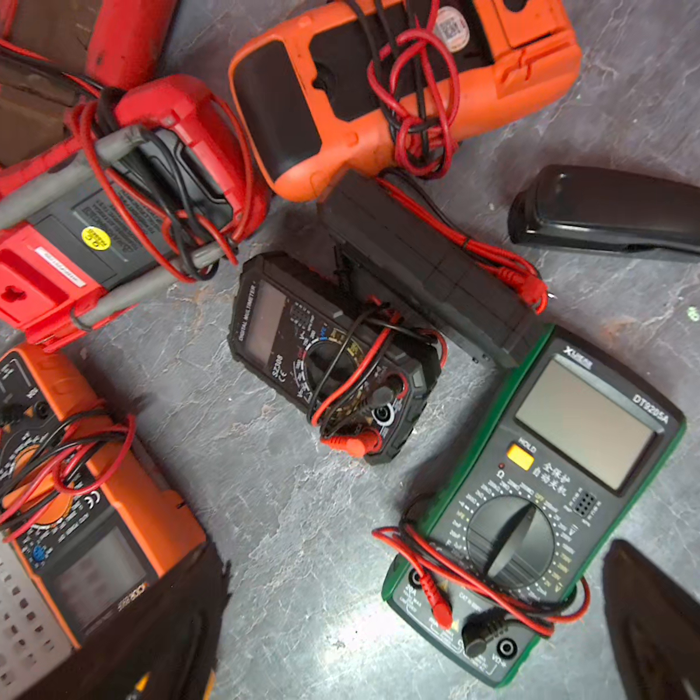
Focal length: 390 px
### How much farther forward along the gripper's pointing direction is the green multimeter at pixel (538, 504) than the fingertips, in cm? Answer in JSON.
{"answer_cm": 8.5}

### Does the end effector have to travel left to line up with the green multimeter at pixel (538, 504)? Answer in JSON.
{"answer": false}

